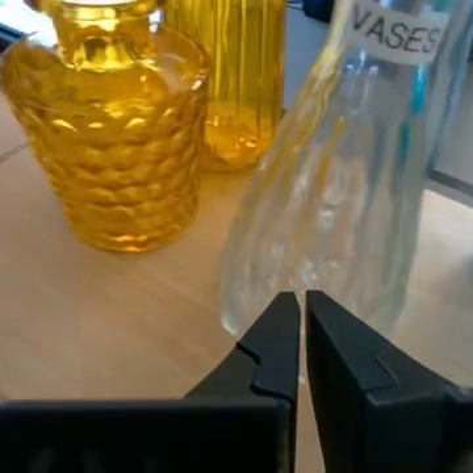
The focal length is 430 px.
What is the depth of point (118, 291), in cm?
17.8
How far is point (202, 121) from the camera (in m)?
0.172
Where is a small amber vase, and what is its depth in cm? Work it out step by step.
Location: (104, 74)
Edge pixels: (22, 126), (204, 126)
Span in the image = 204 - 22 = 182 px
Real span ≈ 6.4 cm
Distance = focal length * real span / span in the image = 430 * 6.4 / 182 = 15.1 cm
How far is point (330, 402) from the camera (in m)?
0.077
